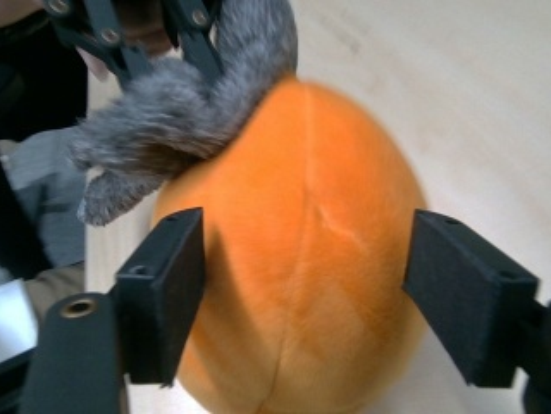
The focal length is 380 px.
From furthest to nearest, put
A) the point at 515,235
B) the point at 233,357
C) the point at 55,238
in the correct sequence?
the point at 55,238, the point at 515,235, the point at 233,357

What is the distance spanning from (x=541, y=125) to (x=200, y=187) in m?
0.241

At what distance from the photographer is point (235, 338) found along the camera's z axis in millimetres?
94

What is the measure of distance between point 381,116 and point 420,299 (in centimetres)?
21.8

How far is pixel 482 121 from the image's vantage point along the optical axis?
0.264m

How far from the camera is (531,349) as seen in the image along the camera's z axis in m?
0.065

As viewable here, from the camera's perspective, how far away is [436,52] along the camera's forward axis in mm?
329

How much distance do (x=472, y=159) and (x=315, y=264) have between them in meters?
0.181

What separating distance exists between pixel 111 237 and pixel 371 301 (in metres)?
0.206

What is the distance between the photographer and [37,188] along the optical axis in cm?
135.1

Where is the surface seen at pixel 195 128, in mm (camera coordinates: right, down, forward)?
(-29, -29, 136)

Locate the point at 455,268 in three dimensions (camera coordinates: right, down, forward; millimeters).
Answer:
(37, 13, 78)

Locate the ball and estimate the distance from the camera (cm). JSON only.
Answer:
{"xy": [302, 259], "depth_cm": 11.2}

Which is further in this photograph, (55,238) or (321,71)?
(55,238)

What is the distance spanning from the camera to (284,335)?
4.26 inches

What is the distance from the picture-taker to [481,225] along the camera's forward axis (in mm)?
211

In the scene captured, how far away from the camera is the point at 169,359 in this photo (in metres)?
0.071

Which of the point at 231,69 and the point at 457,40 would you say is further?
the point at 457,40
